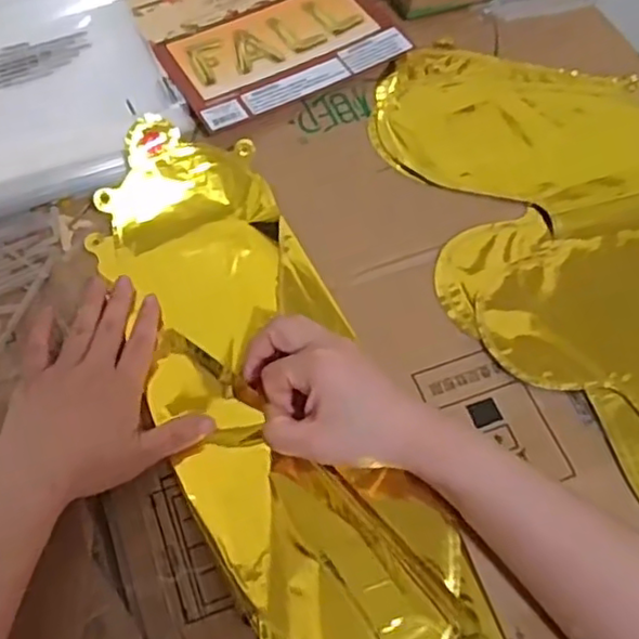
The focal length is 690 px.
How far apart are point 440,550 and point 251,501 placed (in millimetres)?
110

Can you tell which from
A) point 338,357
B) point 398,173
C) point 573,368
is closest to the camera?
point 338,357

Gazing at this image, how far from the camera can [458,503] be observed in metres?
0.401

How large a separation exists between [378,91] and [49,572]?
1.415ft

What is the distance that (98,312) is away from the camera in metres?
0.440

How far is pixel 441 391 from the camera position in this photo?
46.0 centimetres

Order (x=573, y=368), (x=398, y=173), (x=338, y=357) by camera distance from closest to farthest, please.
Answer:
1. (x=338, y=357)
2. (x=573, y=368)
3. (x=398, y=173)

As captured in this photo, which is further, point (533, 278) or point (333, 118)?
point (333, 118)

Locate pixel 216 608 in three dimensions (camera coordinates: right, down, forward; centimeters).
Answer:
(-6.0, 16.0, 39.3)

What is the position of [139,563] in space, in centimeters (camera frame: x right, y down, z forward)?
(-10.6, 14.0, 39.7)

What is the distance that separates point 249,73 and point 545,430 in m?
0.344

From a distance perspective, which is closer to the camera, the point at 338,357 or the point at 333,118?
the point at 338,357

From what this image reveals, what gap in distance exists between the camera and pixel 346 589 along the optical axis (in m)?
0.394

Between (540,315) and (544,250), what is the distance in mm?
50

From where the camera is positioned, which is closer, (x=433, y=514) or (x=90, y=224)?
(x=433, y=514)

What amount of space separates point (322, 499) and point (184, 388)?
108mm

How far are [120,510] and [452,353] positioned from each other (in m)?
0.232

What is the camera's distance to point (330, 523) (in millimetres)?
406

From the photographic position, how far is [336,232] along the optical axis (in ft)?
1.670

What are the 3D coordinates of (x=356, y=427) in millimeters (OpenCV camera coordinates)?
(18, 59, 396)

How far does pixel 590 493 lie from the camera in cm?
44.8

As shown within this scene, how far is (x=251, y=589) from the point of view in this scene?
37.9 cm

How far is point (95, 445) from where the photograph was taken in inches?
15.53
